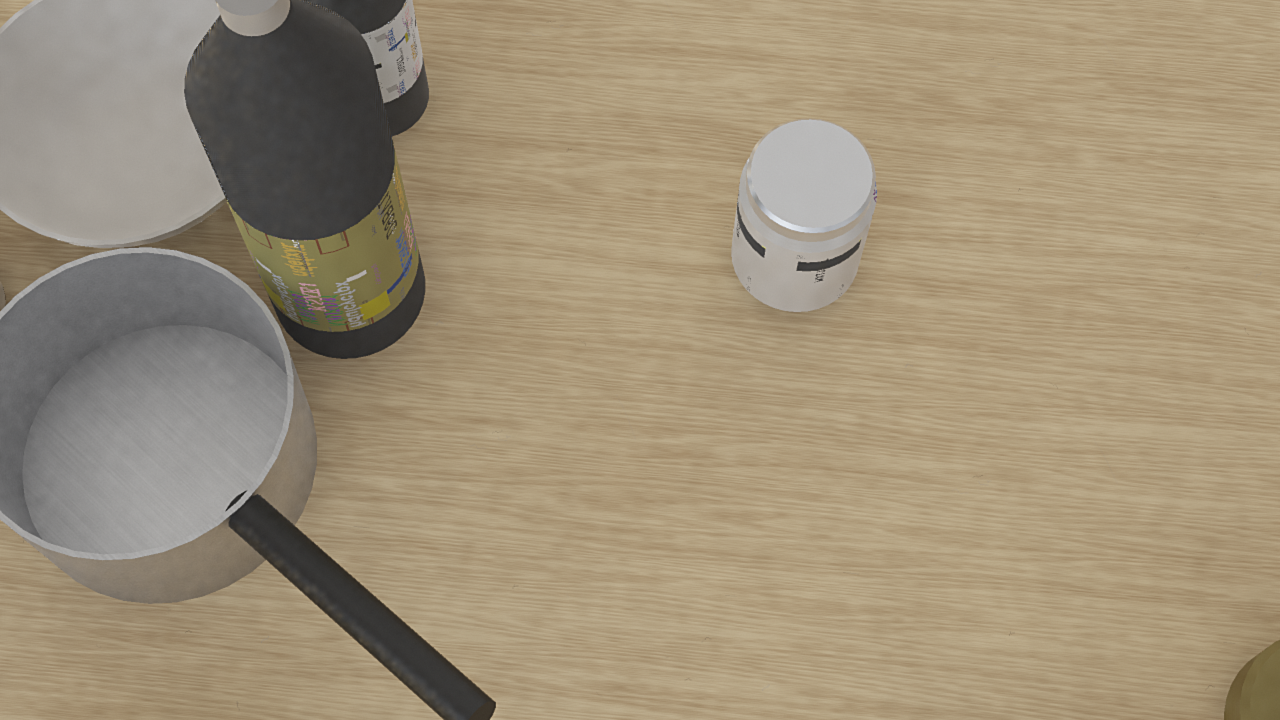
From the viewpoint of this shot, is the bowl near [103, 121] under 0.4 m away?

No

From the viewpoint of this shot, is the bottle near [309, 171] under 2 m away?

Yes

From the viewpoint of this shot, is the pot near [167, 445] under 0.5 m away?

No

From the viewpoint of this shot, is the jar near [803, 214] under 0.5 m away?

No

